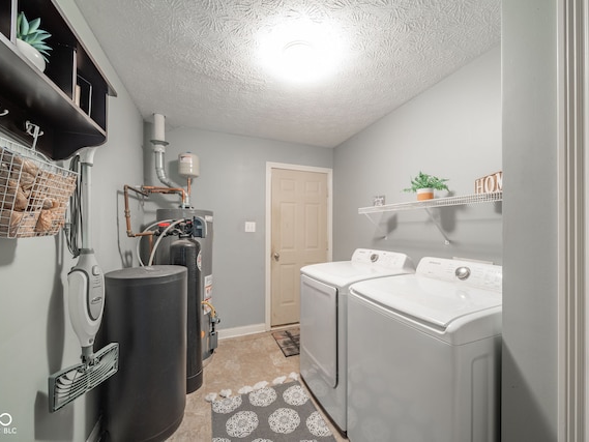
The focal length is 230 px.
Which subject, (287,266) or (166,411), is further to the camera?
(287,266)

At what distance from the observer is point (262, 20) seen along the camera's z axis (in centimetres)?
123

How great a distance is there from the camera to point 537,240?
0.74m

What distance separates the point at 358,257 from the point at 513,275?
1.50 meters

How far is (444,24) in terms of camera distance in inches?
48.3

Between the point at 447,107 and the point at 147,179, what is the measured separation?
2.89 metres

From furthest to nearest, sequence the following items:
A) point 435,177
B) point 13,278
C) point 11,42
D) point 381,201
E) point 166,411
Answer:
point 381,201 → point 435,177 → point 166,411 → point 13,278 → point 11,42

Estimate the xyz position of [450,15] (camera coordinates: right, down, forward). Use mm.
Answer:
(816, -1071, 1169)

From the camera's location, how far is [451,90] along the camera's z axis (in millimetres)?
1657

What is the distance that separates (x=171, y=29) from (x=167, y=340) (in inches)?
71.2

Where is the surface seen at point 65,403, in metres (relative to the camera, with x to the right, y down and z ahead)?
(-0.90, 0.72, 0.93)

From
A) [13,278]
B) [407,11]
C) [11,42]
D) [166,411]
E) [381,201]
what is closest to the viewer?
[11,42]

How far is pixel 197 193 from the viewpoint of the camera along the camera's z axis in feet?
8.83

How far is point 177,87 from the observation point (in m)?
1.88

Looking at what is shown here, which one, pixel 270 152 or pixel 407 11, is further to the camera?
pixel 270 152

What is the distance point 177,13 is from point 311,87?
0.97 m

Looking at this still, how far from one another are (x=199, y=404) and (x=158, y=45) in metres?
2.47

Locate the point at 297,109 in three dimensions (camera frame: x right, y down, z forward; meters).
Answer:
(0.03, -1.07, 2.19)

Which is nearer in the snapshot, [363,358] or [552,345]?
[552,345]

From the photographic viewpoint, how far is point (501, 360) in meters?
0.90

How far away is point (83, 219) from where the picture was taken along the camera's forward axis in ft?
3.53

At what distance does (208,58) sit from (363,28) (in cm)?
99

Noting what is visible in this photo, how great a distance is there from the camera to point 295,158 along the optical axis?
3.11 m
